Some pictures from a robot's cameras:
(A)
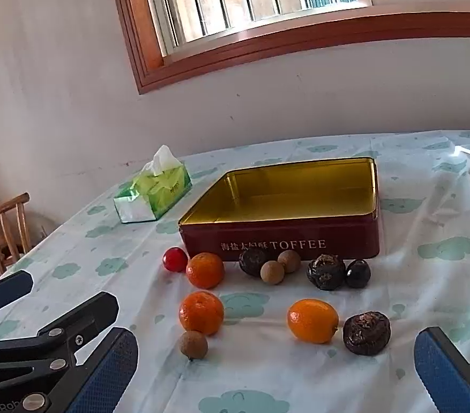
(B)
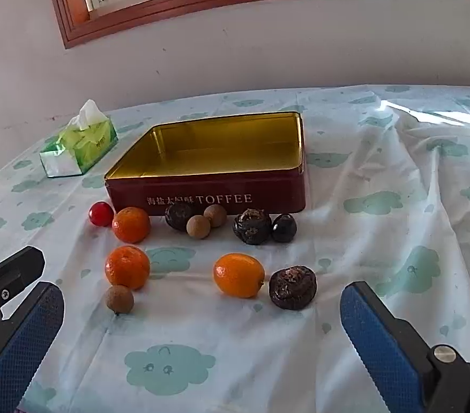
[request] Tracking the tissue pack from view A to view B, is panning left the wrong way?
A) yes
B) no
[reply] B
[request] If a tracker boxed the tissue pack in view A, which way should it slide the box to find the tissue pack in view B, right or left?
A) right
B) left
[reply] B
